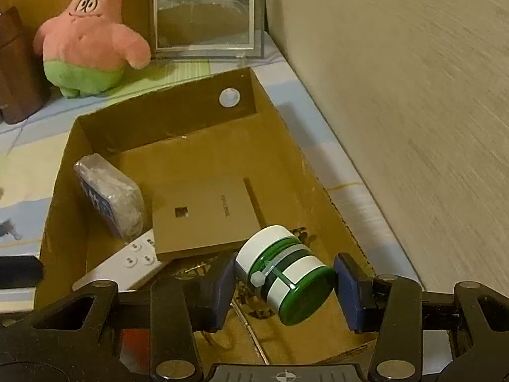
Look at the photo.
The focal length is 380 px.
Left/right direction to push the brown card box at pixel <206, 215> to the pink star plush: left.
Given the location of the white remote at pixel <126, 266>, the move that brings the brown card box at pixel <206, 215> there in camera terms is 0.060 m left, 0.038 m down and 0.036 m back.
toward the brown canister, the camera-relative depth direction for the blue tissue pack: farther
To place the brown canister at the white remote, the robot would have to move it horizontally to the right in the image.
